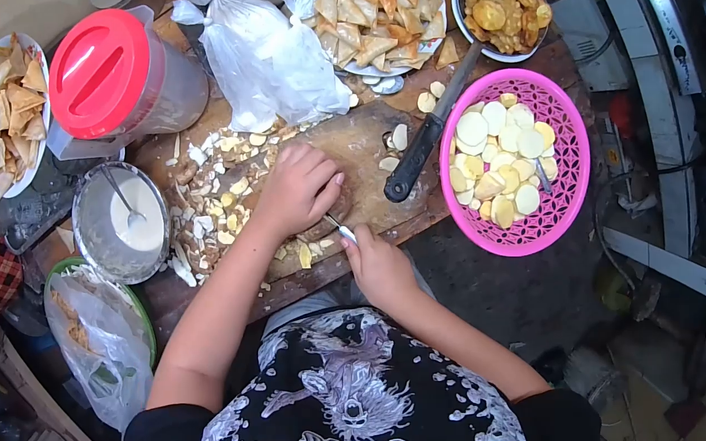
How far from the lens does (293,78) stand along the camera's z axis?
40.0cm

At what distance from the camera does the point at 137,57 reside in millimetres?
236

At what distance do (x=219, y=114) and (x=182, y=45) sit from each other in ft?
0.432

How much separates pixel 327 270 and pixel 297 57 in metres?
0.317

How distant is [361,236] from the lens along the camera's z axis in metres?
0.461

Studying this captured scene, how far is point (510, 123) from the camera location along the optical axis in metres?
0.484

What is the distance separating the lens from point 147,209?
0.487 m

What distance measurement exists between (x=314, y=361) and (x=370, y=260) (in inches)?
6.36

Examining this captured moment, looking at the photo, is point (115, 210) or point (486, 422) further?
point (115, 210)

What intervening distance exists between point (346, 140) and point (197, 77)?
0.818 ft

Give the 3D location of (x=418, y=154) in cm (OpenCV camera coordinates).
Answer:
(7.2, -7.2, 37.1)

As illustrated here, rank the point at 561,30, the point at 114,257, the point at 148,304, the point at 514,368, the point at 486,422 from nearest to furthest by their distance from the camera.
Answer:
1. the point at 486,422
2. the point at 514,368
3. the point at 114,257
4. the point at 148,304
5. the point at 561,30

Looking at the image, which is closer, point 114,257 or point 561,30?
point 114,257

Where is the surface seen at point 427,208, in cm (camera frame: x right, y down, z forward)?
(11.4, -1.8, 52.2)

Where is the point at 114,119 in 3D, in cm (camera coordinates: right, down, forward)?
(-21.5, -9.2, 24.8)

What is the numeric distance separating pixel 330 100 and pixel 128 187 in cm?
34.5

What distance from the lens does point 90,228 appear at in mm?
423

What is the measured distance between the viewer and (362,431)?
0.237 m

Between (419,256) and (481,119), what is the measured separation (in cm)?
94.4

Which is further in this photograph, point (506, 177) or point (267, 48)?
point (506, 177)

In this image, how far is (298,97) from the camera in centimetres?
43.4

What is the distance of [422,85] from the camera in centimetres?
49.1

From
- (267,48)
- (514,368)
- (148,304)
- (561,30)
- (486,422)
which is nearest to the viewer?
(486,422)
